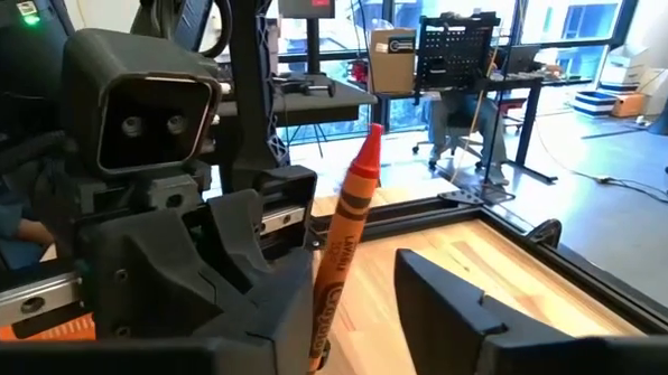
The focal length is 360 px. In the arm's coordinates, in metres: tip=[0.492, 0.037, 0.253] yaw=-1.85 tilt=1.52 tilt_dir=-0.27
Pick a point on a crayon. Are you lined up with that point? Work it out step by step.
Crayon: pixel (364, 171)
Where the gripper would land, going straight down: (360, 263)
Gap right in the image ≈ 0.000 m
Gap up in the image ≈ -0.009 m, ignoring height (the point only appears above the landing spot because of the viewpoint)
Image right, in the arm's axes = (cos(yaw), sin(yaw)) = (cos(-1.85), sin(-1.85)) = (-0.276, -0.961)
Image up, in the arm's axes = (-sin(yaw), cos(yaw)) = (0.961, -0.276)
Move = gap right × image right + gap up × image up = 0.000 × (-0.276, -0.961) + (-0.009) × (0.961, -0.276) = (-0.009, 0.002) m
Goal = tip + move = (0.492, 0.037) + (-0.009, 0.002) = (0.483, 0.039) m
Distance to move = √((-0.009)² + 0.002²) = 0.009 m
Lined up (within 0.02 m)? 0.009 < 0.02, so yes
